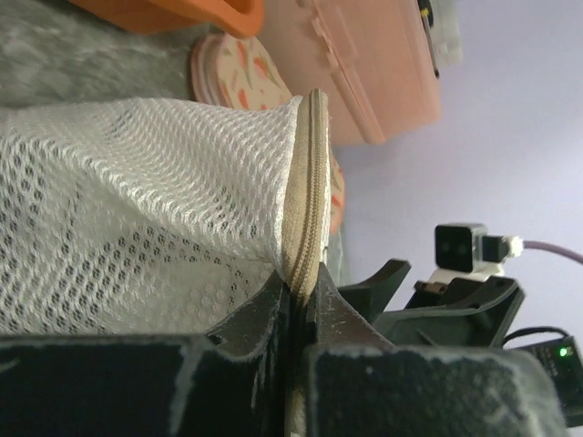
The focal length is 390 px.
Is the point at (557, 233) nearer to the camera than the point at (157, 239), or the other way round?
the point at (157, 239)
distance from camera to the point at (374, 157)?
80.2 cm
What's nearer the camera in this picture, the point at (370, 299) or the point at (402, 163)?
the point at (370, 299)
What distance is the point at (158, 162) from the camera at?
16.1 cm
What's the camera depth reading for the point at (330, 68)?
51.1 cm
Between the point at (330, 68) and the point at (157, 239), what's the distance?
42.3 cm
